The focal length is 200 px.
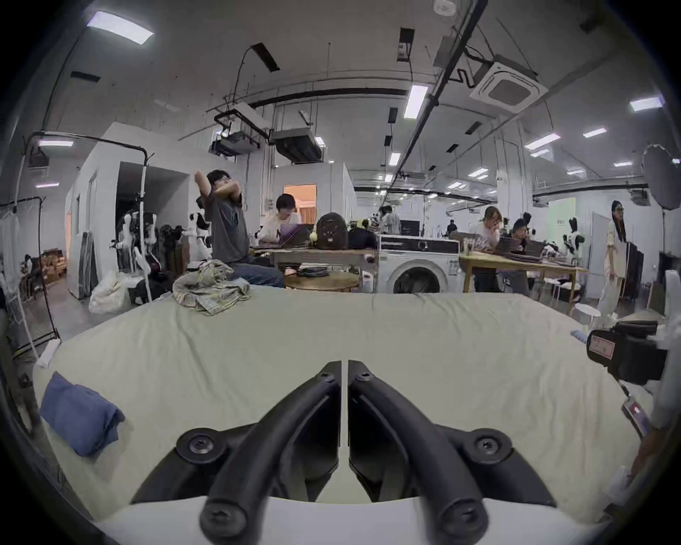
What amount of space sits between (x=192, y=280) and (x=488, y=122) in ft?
28.006

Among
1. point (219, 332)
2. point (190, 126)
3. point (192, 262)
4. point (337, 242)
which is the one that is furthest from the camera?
point (190, 126)

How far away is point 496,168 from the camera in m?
4.893

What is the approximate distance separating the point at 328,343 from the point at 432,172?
358.52 inches

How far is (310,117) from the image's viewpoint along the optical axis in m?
5.474

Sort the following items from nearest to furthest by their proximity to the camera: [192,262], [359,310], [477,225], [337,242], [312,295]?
1. [359,310]
2. [312,295]
3. [337,242]
4. [477,225]
5. [192,262]

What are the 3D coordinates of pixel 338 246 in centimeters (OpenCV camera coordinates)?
(-1.9, -18.9, 142.6)

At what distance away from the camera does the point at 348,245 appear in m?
1.513

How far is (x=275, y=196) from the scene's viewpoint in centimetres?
611.9

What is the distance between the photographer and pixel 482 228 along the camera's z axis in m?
1.939

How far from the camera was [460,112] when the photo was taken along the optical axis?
4.410m

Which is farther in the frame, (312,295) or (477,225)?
(477,225)

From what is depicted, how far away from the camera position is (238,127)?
4014mm

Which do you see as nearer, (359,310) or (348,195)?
(359,310)

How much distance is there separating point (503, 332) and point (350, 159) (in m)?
8.440

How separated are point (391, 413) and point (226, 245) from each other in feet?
5.264

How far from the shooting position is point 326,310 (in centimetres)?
74.8

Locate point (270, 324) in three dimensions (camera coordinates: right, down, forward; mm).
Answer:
(-223, 163, 598)

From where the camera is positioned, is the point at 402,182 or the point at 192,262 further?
the point at 402,182

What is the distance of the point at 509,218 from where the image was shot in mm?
4605

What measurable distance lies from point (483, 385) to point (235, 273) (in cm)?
155.1

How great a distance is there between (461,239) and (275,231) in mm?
1743

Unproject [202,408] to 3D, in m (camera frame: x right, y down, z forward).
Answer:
(-0.241, 0.235, 0.245)
